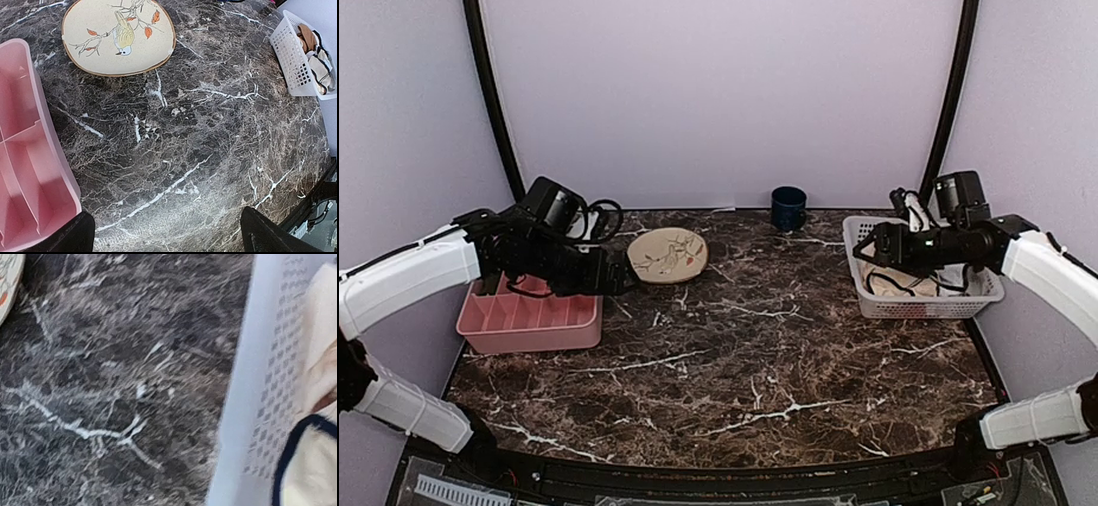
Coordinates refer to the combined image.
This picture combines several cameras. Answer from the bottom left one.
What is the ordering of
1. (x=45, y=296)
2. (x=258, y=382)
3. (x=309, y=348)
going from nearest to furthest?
(x=258, y=382) < (x=309, y=348) < (x=45, y=296)

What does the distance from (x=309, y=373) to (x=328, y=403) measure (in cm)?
2.3

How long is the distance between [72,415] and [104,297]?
0.14 m

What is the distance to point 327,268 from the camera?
21.2cm

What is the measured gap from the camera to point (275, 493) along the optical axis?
0.18 meters

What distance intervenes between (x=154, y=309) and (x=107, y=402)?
0.347 feet

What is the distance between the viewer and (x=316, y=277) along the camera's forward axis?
0.22m

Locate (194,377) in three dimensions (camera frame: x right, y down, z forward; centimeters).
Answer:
(2.3, -0.2, 31.5)

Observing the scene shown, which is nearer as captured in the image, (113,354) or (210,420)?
(210,420)

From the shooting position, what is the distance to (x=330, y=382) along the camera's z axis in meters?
0.20

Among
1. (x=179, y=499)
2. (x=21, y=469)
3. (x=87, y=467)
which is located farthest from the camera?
(x=21, y=469)

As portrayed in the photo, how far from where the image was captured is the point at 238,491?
0.18m

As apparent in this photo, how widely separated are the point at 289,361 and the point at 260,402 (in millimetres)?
39

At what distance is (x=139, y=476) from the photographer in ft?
0.99

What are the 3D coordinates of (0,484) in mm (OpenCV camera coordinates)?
(-189, 119, 352)

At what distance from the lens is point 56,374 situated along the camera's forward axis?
1.211ft

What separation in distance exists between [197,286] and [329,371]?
0.18 meters

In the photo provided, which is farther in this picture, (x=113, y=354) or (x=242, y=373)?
(x=113, y=354)

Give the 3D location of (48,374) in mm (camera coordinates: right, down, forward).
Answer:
(-133, -7, 373)

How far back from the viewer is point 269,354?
197 mm

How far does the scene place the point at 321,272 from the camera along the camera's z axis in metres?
0.21

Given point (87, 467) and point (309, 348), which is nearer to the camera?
point (309, 348)

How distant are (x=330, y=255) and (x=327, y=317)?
0.290 feet
